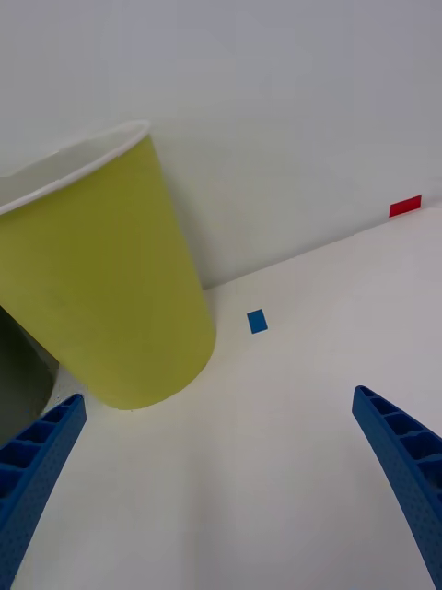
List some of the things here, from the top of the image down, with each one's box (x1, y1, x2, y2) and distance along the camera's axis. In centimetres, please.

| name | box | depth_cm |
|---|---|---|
| yellow-green paper cup | [0, 121, 215, 409] | 26.8 |
| red tape piece | [389, 195, 422, 218] | 48.8 |
| blue tape piece | [247, 309, 268, 334] | 41.6 |

